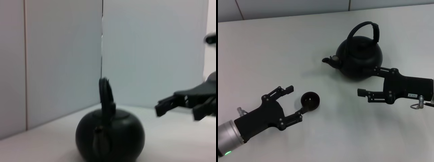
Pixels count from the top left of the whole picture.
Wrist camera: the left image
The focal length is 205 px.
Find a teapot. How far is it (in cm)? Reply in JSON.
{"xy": [109, 136], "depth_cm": 34.5}
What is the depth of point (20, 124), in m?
0.538
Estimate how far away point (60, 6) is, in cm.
64.1
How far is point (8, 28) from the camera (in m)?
0.489
